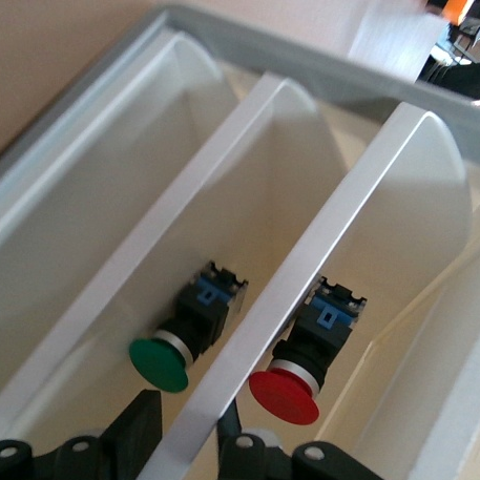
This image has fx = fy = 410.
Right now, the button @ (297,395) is 57 mm from the gripper tips.
